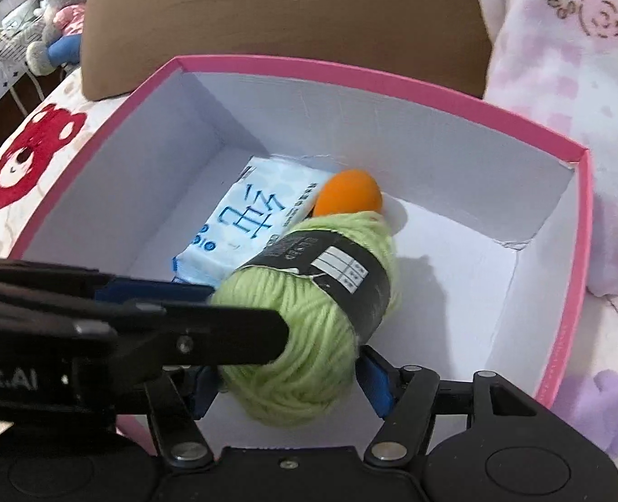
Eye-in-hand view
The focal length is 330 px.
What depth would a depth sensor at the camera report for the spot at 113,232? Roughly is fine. 23cm
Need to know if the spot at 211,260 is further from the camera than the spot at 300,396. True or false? true
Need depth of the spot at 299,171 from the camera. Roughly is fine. 25cm
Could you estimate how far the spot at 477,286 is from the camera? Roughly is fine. 20cm
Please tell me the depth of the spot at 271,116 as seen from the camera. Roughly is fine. 23cm
